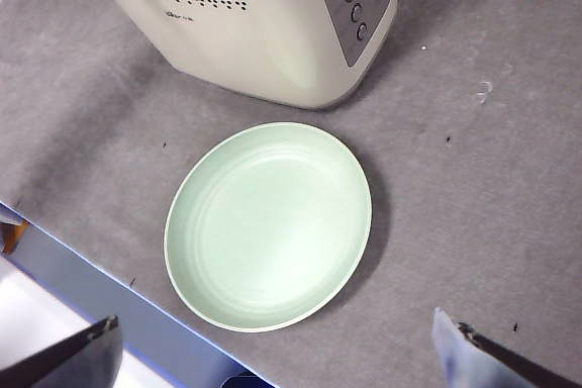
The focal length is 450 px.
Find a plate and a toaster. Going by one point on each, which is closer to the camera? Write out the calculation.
Plate: at (269, 219), depth ≈ 42.6 cm
Toaster: at (296, 53), depth ≈ 35.8 cm
Comparison: 35.8 < 42.6
Closer to the camera: toaster
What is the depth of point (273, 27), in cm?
33.6
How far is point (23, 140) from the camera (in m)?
0.598
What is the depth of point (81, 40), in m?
0.625
